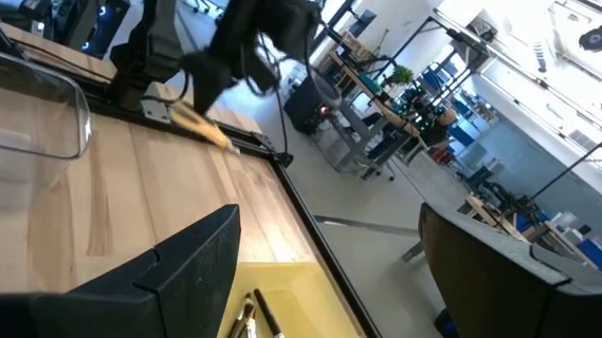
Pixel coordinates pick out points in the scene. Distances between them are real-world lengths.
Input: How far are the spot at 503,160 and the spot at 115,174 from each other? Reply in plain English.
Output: Between the spot at 503,160 and the spot at 115,174, the distance is 528.4 cm.
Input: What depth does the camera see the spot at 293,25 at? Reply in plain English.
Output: The spot at 293,25 is at a depth of 41.5 cm.
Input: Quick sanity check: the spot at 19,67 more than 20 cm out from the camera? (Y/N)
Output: Y
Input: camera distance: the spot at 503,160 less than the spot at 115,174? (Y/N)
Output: N
